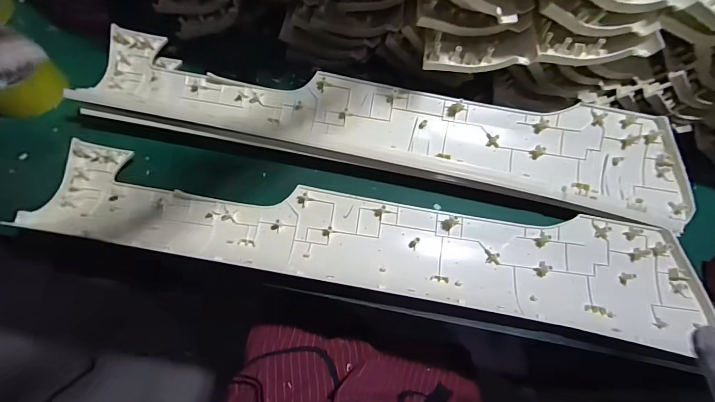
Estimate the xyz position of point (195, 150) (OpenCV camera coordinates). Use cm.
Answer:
(-22.1, -6.9, 48.0)

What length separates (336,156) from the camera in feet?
1.616

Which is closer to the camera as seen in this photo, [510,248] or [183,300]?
[510,248]

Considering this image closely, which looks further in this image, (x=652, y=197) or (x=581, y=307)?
(x=652, y=197)

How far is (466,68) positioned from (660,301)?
38.3 centimetres

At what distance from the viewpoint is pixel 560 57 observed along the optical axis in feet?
1.448

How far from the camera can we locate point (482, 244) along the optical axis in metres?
0.448

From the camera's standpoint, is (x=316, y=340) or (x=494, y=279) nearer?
(x=494, y=279)

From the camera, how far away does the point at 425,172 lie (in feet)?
1.558

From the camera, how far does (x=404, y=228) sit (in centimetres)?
45.3

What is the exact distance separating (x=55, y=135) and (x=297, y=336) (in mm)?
459

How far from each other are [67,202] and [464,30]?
0.559 meters

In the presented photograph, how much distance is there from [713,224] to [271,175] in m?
0.666

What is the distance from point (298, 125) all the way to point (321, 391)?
0.372m

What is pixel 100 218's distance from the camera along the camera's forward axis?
0.442 m

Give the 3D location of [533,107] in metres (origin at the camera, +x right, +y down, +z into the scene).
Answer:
(0.259, -0.139, 0.512)

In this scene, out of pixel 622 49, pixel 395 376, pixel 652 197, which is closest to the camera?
pixel 622 49

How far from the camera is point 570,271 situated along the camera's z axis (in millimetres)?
442

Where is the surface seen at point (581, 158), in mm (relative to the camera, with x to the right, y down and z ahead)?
(313, -60, 484)

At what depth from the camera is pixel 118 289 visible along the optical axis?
85.8 cm

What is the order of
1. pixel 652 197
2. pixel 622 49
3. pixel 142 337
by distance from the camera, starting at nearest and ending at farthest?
1. pixel 622 49
2. pixel 652 197
3. pixel 142 337

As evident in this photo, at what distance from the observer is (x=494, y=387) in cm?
112.9

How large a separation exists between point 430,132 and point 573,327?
0.299 m
